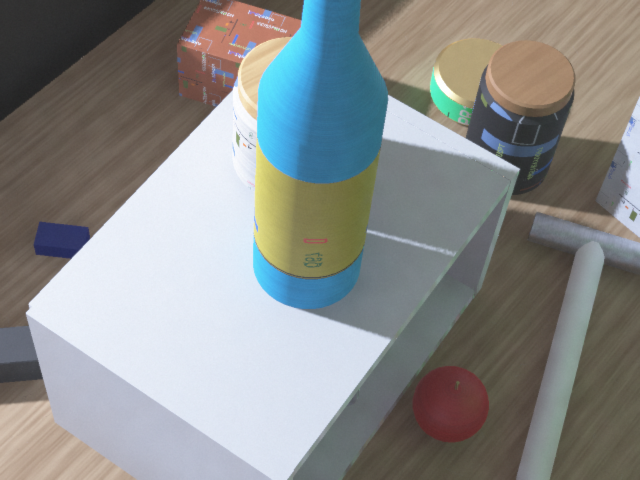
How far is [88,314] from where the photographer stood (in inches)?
34.37

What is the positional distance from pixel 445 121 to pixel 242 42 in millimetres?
206

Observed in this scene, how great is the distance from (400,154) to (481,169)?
61 mm

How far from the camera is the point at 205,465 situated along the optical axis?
2.869 ft

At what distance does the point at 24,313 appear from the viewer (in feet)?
3.503

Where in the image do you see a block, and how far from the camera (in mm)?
[60, 239], 1089 mm

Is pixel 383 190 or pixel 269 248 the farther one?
pixel 383 190

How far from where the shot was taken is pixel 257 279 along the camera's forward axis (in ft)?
2.932

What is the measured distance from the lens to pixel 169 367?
855 mm

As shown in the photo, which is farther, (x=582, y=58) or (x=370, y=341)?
(x=582, y=58)

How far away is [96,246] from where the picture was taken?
90.2cm

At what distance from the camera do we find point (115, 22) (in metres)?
1.282

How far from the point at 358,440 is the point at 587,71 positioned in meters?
0.460

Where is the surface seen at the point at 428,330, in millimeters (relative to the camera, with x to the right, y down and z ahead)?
(90, 75, 1067)

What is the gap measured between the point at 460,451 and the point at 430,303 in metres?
0.129

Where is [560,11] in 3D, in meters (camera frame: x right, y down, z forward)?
(0.240, -0.228, 1.288)

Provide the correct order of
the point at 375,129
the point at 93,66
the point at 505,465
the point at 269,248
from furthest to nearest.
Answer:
the point at 93,66 → the point at 505,465 → the point at 269,248 → the point at 375,129

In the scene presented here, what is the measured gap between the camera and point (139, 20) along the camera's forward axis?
1.248 meters
